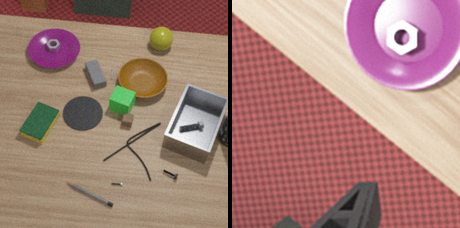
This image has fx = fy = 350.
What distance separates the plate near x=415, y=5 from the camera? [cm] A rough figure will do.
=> Approx. 39 centimetres.
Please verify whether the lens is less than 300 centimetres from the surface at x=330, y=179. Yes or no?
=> Yes.
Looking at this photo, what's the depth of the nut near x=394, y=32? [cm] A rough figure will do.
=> Approx. 39 centimetres.
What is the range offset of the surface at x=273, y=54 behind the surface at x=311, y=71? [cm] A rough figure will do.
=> Approx. 111 centimetres.
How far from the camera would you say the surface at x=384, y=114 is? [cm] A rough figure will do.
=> Approx. 43 centimetres.
